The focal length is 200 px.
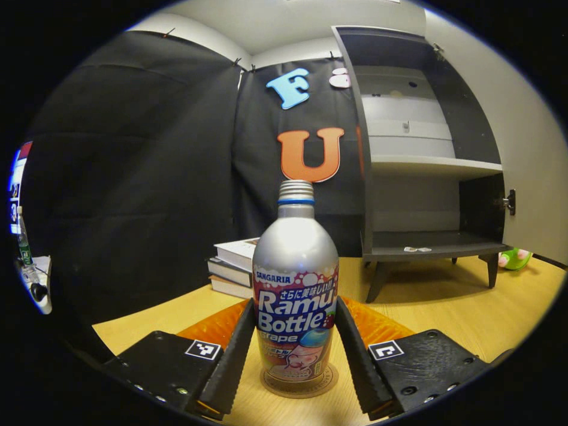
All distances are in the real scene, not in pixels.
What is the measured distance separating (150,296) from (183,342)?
83.3 cm

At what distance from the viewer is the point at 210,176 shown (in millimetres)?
793

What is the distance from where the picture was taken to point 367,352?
0.059m

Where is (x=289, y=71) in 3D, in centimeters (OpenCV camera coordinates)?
(0.3, -99.1, 86.9)

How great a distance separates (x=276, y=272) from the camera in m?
0.097

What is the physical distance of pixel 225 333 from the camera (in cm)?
8.5

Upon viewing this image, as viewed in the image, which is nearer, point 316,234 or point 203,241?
point 316,234

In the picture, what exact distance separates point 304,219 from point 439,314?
36.2 centimetres

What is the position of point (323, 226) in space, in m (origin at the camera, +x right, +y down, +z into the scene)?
(0.156, 0.061, 0.736)

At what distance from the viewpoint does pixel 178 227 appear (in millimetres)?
708

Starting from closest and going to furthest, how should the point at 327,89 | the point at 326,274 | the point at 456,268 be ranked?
1. the point at 326,274
2. the point at 456,268
3. the point at 327,89

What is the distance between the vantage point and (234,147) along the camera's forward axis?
2.829 ft

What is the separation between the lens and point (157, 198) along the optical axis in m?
0.655

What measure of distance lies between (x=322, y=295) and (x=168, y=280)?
2.693 feet

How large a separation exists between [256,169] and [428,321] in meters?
0.857

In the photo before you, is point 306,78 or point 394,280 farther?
point 306,78

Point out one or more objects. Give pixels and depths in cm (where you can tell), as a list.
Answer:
- dark cabinet (428, 178)
- round brown coaster (298, 389)
- wooden table (458, 316)
- silver bottle (295, 280): 9.4 cm

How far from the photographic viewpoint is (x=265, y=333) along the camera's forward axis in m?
0.102
